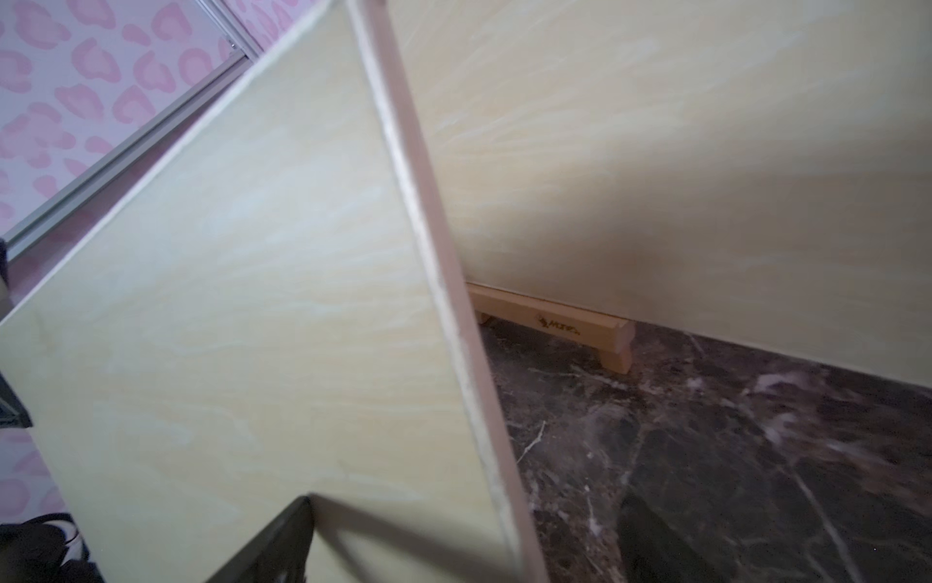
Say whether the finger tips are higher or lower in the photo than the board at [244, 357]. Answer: lower
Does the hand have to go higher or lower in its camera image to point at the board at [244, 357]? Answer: up
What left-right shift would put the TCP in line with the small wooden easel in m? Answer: right 0.086
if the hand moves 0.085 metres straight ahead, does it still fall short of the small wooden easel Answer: yes
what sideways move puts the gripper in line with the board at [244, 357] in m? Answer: left 0.065
